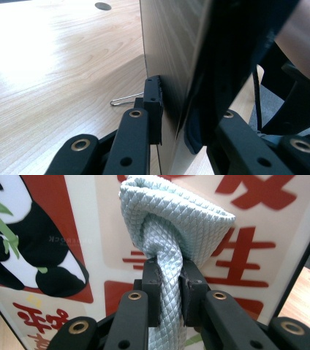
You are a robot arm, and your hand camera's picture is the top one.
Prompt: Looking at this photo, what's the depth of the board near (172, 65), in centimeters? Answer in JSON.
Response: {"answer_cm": 7.7}

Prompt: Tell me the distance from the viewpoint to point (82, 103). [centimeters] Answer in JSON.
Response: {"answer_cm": 26.5}

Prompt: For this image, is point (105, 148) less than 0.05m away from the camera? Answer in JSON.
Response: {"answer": false}

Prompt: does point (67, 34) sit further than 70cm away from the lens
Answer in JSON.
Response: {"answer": false}

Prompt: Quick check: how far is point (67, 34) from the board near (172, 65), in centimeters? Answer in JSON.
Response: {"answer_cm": 37.2}

